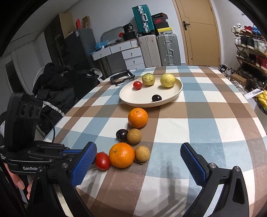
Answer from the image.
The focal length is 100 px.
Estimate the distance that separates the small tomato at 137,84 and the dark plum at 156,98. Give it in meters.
0.129 m
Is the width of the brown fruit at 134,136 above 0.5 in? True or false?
True
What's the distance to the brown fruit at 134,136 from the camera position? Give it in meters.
0.181 m
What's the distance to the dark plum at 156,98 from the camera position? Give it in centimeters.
26.4 cm
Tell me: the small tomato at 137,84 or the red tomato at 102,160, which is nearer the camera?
The red tomato
